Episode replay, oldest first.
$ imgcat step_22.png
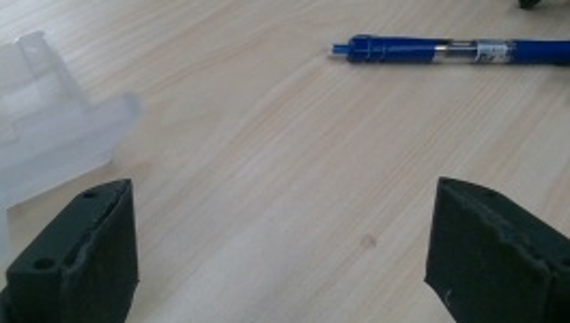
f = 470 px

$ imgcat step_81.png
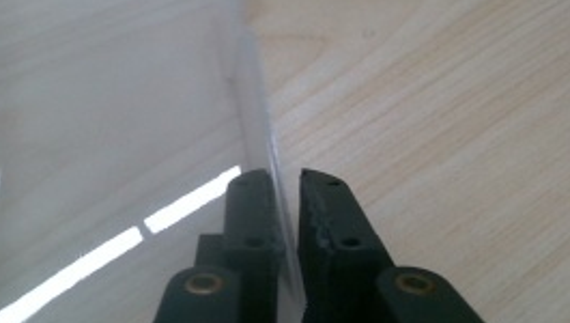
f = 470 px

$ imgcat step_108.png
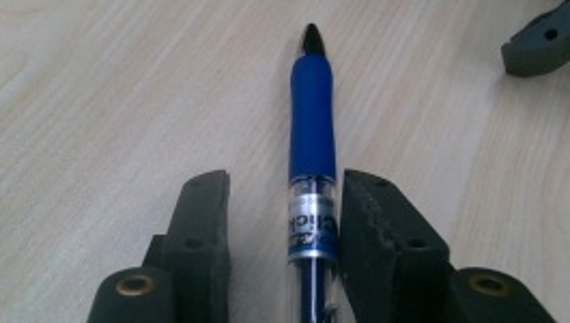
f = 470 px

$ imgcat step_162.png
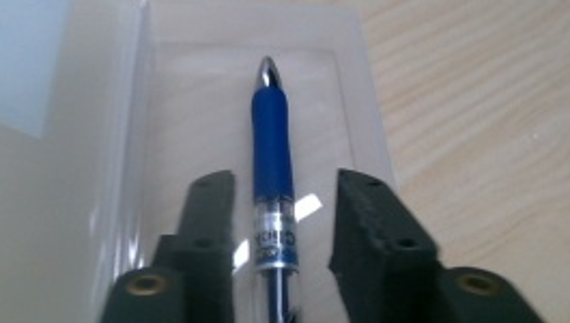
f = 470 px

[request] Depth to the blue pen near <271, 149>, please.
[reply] 12.8 cm
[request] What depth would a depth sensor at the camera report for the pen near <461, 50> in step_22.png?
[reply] 25.0 cm
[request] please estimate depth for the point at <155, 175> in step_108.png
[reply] 11.8 cm
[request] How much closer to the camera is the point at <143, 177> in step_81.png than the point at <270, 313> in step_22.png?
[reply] 4.8 cm
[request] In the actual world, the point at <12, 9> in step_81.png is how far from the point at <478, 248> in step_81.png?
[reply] 14.4 cm
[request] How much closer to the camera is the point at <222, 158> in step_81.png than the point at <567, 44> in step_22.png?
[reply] 13.8 cm
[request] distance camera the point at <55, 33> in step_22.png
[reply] 23.3 cm
